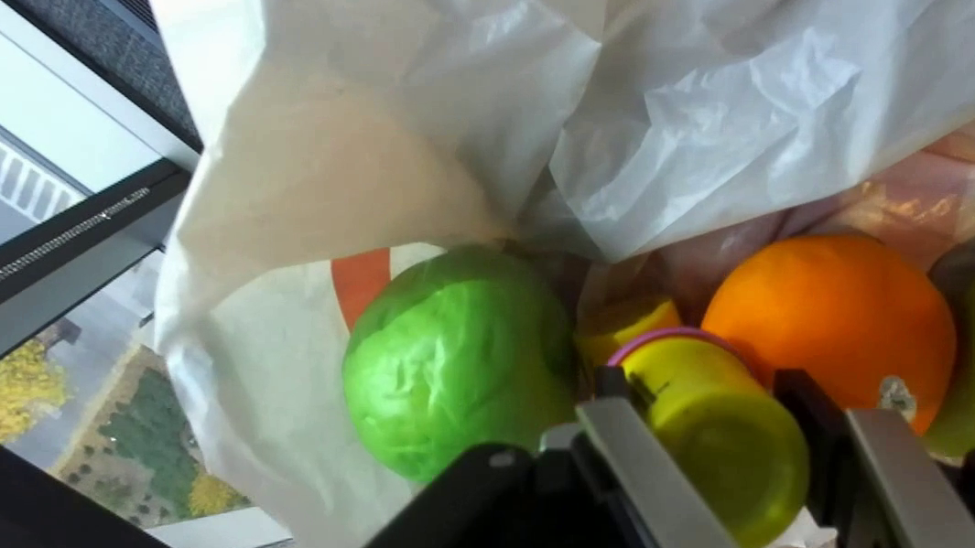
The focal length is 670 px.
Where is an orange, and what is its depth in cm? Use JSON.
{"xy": [824, 306], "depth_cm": 18.2}
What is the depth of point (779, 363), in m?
0.183
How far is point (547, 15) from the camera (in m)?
0.153
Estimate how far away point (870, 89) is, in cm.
15.3
